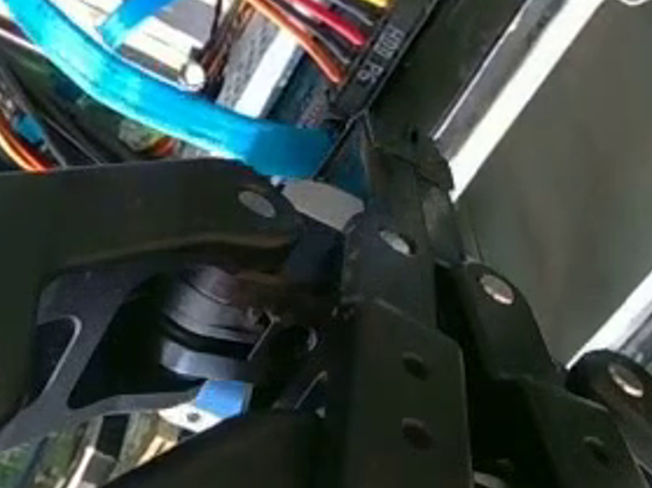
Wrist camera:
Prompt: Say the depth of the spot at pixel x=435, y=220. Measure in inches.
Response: 5.6 inches

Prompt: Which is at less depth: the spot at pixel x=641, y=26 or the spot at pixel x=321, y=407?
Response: the spot at pixel x=321, y=407

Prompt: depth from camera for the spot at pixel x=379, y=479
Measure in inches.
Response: 3.1 inches

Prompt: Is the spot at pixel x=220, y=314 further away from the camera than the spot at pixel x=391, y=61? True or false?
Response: false

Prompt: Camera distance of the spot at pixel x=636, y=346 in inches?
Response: 6.9 inches

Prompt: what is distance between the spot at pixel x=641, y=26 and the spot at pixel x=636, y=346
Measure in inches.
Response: 4.5 inches

